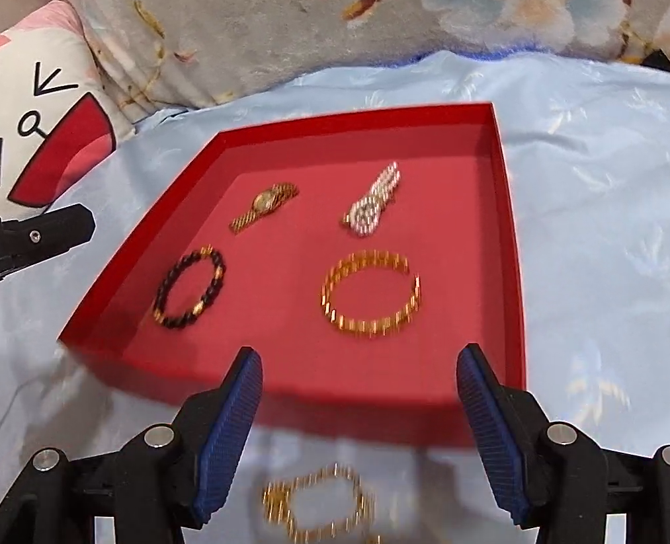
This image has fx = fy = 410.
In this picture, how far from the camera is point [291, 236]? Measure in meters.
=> around 0.292 m
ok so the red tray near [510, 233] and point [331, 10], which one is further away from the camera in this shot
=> point [331, 10]
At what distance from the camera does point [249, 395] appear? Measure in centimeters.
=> around 10.7 cm
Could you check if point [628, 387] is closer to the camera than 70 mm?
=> no
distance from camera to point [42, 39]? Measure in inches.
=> around 16.8 in
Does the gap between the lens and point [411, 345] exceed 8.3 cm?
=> yes
